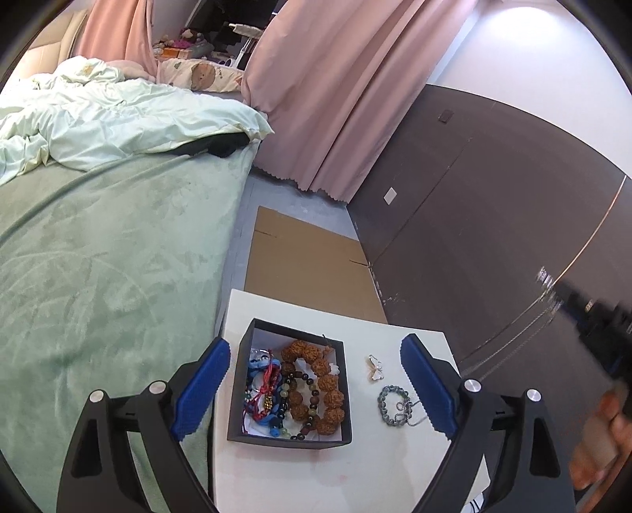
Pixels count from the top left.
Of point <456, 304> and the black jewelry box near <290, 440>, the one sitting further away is point <456, 304>.
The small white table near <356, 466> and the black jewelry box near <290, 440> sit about 0.13 m from each other.
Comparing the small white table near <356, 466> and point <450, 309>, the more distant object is point <450, 309>.
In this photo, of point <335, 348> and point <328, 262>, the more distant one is point <328, 262>.
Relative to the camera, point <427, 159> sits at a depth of 1.14 m.
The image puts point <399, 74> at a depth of 1.10 m.
